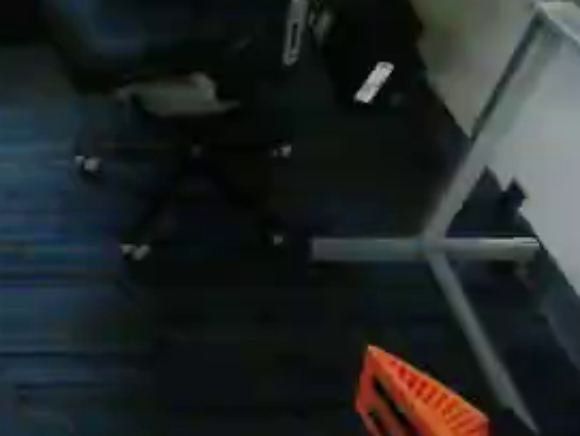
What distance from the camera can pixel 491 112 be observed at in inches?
41.49

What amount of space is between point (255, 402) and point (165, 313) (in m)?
0.278

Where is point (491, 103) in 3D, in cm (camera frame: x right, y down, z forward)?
(34.7, -20.4, 105.7)

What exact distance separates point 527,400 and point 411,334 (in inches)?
9.67

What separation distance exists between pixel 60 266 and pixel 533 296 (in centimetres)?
112.8

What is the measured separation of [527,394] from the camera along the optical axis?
1.187 metres

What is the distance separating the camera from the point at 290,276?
1.266 m

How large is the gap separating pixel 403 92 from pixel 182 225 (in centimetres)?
96.3

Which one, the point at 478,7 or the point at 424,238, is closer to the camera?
the point at 424,238

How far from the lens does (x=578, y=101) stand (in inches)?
51.17

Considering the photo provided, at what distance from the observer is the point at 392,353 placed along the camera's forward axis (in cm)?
117.6

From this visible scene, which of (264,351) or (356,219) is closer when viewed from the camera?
(264,351)

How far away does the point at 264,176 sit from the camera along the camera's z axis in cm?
151.4

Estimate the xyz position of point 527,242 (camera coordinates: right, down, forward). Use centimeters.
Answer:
(53.4, 6.2, 137.5)

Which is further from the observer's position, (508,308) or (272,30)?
(508,308)

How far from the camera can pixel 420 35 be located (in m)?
1.841

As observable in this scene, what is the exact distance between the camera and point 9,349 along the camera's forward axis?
0.965 metres

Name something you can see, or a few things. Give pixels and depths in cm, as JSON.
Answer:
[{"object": "office chair", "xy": [202, 9], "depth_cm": 99.3}]
